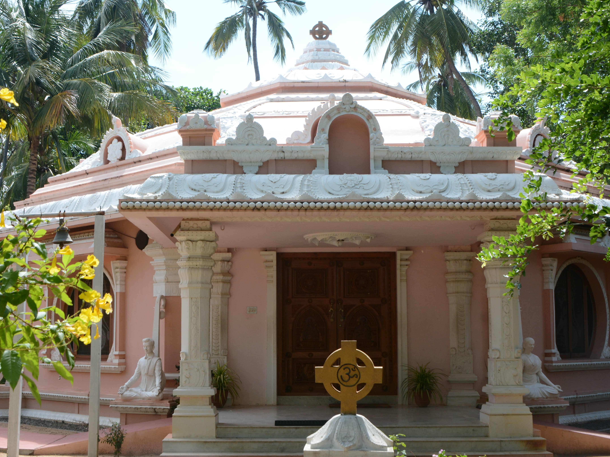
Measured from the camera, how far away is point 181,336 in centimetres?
961

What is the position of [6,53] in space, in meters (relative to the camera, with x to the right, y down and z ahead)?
(-7.53, -4.43, 16.08)

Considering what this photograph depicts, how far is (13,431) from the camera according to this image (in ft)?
24.1

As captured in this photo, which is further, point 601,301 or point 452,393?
point 601,301

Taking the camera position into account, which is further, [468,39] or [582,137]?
[468,39]

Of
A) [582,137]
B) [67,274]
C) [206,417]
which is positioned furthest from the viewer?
[206,417]

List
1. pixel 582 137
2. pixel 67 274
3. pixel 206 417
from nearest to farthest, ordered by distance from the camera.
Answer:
pixel 67 274, pixel 582 137, pixel 206 417

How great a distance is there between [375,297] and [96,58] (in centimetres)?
1084

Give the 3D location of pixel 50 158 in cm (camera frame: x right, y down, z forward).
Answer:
(-887, -243, 2219)

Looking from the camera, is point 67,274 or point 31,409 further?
point 31,409

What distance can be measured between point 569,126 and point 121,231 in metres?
9.62

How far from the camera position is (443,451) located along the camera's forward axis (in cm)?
552

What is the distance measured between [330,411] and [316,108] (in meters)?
4.52

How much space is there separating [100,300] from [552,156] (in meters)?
8.52

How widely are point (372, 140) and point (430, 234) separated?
5.30 ft

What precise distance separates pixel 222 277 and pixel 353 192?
3.37 metres

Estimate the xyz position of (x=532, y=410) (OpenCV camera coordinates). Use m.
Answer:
(3.46, 2.77, 9.86)

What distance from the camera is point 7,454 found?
7.46 meters

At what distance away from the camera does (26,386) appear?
37.9ft

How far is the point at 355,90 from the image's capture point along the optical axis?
12.6 m

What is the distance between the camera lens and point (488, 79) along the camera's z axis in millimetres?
25815

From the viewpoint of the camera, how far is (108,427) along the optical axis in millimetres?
10389

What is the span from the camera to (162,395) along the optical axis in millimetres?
10036
